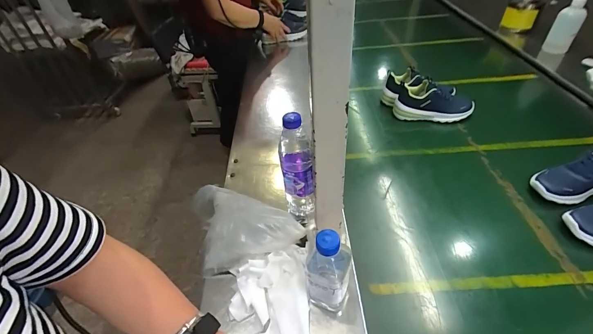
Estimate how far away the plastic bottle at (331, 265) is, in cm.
44.0
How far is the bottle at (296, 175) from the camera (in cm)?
55.4
